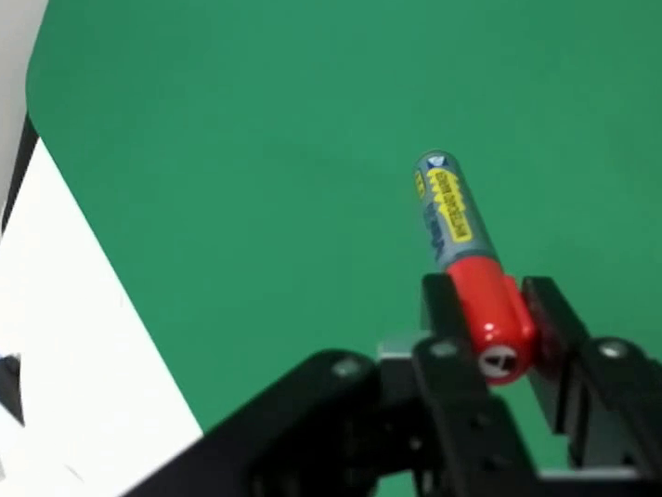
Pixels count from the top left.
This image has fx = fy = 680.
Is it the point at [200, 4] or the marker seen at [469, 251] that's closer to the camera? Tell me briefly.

The marker seen at [469, 251], it seems.

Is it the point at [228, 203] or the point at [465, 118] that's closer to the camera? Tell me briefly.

The point at [465, 118], it seems.

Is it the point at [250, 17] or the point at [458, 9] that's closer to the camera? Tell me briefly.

The point at [458, 9], it seems.

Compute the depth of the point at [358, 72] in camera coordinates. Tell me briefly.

The camera is 48.6 centimetres from the point at [358, 72].

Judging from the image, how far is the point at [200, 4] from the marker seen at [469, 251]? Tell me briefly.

Roughly 50.0 centimetres.

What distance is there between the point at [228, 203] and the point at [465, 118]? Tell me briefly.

roughly 24.7 centimetres

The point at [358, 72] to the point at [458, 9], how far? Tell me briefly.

Close to 8.9 centimetres.

